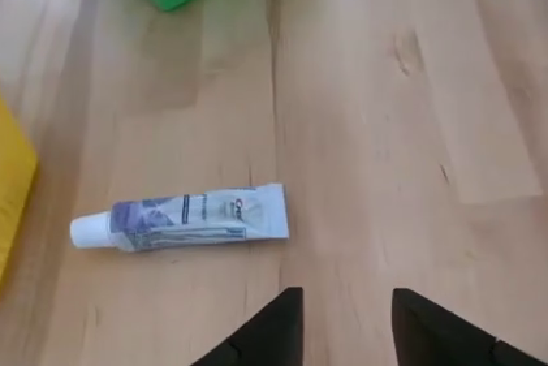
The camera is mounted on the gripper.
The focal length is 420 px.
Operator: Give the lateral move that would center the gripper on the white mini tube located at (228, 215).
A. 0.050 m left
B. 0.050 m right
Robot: A. 0.050 m left
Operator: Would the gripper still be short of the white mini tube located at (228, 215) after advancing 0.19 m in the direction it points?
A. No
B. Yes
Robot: A. No
